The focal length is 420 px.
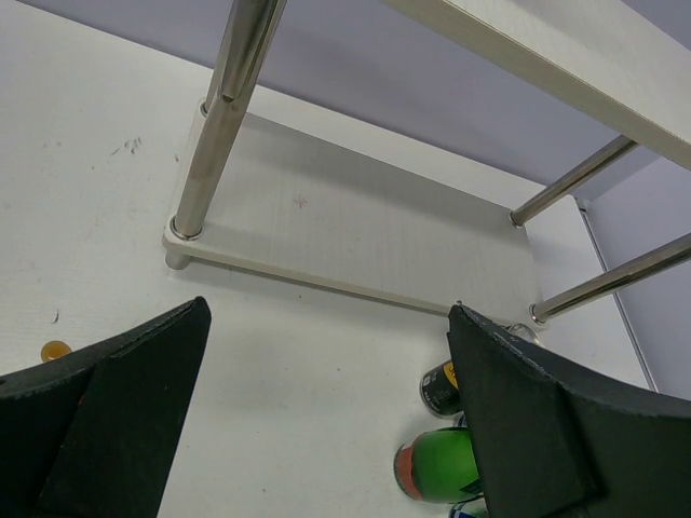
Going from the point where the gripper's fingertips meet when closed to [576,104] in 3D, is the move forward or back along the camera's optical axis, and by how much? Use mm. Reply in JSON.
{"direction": "forward", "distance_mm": 101}

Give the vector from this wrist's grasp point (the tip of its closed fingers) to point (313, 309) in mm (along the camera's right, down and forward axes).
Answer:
(-29, 38, 344)

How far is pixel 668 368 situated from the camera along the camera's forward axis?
0.776m

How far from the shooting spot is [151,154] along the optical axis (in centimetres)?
48.7

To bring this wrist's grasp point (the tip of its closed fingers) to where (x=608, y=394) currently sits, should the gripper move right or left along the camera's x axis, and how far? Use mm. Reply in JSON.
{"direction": "right", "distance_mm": 51}

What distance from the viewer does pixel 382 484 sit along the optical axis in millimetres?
437

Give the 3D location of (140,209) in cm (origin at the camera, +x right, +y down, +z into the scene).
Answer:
(-21.8, -5.6, 45.2)

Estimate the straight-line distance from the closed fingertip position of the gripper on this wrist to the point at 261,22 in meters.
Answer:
0.162

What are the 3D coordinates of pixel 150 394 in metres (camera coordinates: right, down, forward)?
(-0.049, 0.034, 0.106)

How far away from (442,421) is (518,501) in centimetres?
44.4

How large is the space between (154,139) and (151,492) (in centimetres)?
47.5

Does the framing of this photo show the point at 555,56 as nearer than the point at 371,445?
Yes

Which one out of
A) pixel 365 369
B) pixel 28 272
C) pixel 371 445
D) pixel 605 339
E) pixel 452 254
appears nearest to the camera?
pixel 28 272

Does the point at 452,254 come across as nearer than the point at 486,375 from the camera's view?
No

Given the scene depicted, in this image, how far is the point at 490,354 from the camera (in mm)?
108

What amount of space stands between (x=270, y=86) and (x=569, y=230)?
636 mm

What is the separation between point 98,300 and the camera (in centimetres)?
39.2

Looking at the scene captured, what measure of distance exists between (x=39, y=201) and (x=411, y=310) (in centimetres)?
43.4

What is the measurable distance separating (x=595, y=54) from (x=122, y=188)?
446 mm

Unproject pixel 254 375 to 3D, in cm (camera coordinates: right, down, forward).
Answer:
(-9.1, 11.5, 42.8)

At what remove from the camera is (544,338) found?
25.98 inches

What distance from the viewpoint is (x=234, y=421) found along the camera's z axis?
39.9 cm

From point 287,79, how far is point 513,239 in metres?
0.411

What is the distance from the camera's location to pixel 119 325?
391 millimetres

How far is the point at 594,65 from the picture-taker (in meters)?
0.262

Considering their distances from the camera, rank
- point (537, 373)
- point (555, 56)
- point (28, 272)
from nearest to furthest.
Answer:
point (537, 373)
point (555, 56)
point (28, 272)

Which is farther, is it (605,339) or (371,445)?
(605,339)
